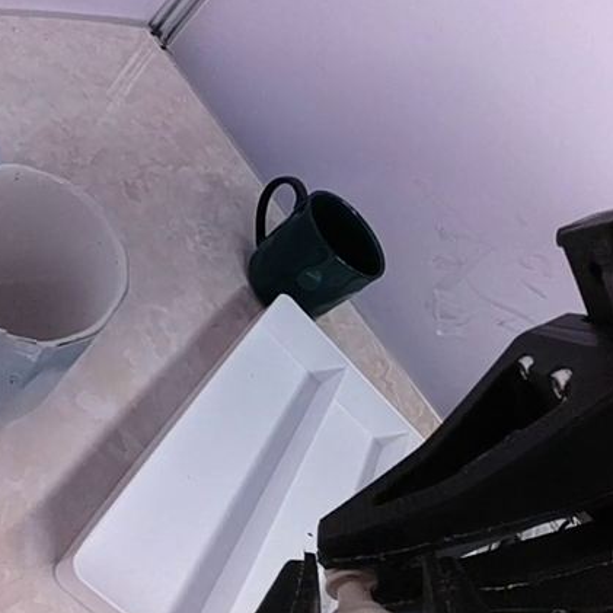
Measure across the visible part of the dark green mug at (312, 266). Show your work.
True size ≈ 10.0 cm
Opposite edges: (301, 306), (333, 194)
Size in the image = √((333 − 301)² + (306 − 194)²) = 116 px
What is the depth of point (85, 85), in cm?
38.5
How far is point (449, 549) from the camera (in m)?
0.093
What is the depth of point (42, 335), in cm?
22.5
